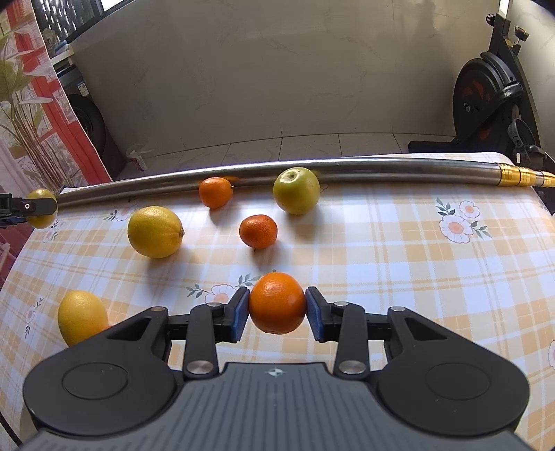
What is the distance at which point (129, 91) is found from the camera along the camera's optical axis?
114.8 centimetres

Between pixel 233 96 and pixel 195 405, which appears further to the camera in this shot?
pixel 233 96

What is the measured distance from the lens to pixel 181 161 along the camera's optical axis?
4.522ft

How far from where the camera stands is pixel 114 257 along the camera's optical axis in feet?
0.92

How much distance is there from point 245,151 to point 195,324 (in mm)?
1311

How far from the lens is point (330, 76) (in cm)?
103.5

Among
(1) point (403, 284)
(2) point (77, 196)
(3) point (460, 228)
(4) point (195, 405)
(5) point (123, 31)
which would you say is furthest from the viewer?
(5) point (123, 31)

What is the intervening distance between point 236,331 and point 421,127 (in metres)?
1.43

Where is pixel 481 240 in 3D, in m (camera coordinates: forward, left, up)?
(0.199, -0.207, -0.012)

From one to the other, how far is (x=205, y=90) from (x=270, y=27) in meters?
0.46

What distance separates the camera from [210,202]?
0.29m

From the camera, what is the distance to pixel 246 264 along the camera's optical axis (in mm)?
240

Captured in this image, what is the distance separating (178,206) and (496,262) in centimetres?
36.9

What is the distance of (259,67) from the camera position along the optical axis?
3.425 feet

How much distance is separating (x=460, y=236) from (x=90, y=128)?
1634 millimetres

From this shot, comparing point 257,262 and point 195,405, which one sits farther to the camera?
point 257,262

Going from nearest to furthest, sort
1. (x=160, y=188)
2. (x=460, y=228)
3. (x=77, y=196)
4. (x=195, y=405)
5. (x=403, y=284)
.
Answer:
(x=195, y=405), (x=403, y=284), (x=460, y=228), (x=160, y=188), (x=77, y=196)

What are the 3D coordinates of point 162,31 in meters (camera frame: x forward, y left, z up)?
(0.897, 0.552, 0.962)

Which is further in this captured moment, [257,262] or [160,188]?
[160,188]

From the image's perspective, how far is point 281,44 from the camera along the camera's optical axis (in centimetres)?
94.3

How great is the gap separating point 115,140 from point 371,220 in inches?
68.34

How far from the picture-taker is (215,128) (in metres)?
1.32

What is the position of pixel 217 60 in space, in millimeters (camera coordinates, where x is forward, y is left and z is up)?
(1024, 275, 803)
